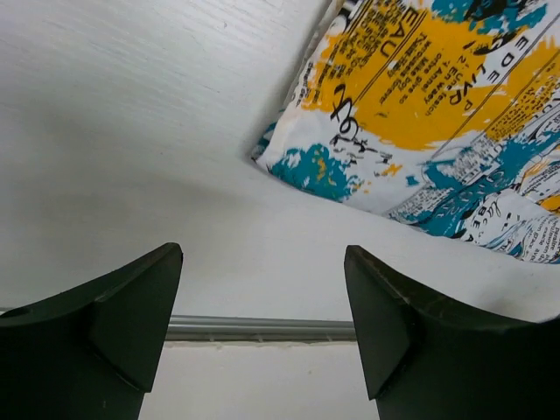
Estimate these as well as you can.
1. Estimate the distance that separates pixel (431, 178) and the shorts at (411, 114). (Unit: cm)
~5.4 centimetres
2. From the camera, how far is the shorts at (411, 114) (cm)?
~22.1 centimetres
3. If you stretched a string from pixel (410, 357) straight to pixel (307, 219), how long would it be (cm)?
~19.6 centimetres
4. Which object lies further away from the lens, pixel (18, 296) or pixel (410, 357)?
Pixel (18, 296)
